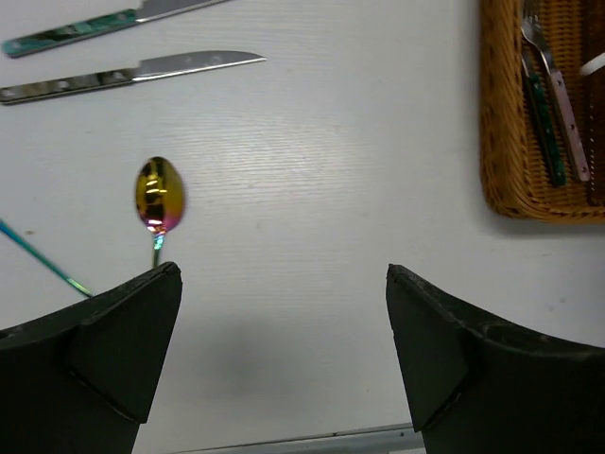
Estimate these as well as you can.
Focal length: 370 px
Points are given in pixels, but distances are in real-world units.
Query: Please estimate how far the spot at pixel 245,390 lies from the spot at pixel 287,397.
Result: The distance is about 0.041 meters.
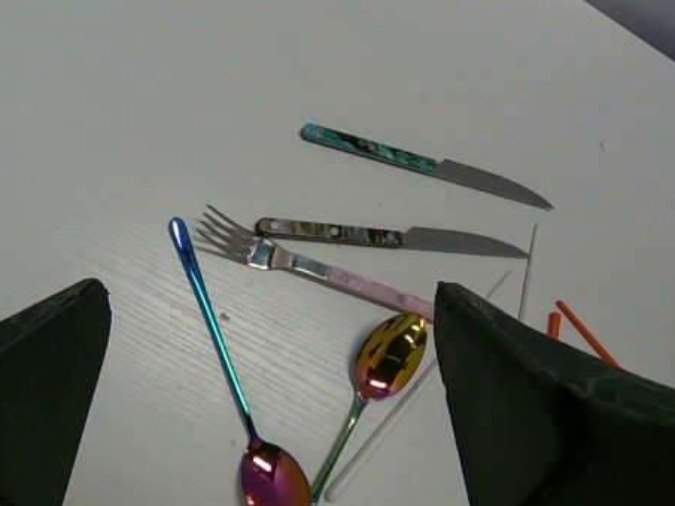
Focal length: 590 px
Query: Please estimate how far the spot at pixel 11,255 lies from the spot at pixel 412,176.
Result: The distance is about 0.301 meters.
